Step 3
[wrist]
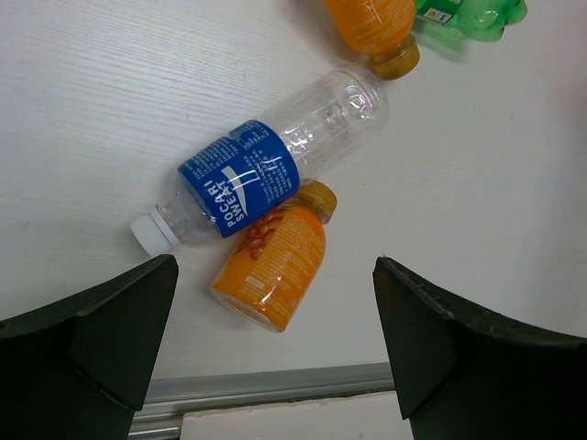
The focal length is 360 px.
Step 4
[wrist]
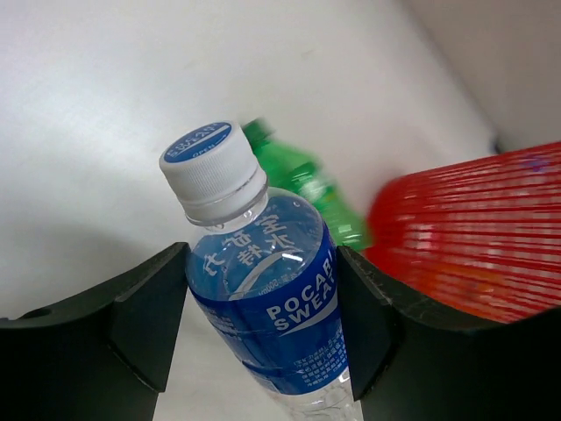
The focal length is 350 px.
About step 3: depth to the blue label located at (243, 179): 23.2 centimetres
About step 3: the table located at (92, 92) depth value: 24.3 centimetres
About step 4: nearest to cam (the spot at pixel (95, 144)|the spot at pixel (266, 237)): the spot at pixel (266, 237)
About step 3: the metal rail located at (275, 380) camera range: 33.6 centimetres
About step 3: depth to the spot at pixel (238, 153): 23.4 centimetres
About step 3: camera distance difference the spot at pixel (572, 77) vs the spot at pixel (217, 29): 19.4 centimetres
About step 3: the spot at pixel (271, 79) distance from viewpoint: 29.6 centimetres
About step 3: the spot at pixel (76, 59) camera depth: 23.7 centimetres
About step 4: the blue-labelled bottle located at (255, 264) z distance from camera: 11.5 centimetres
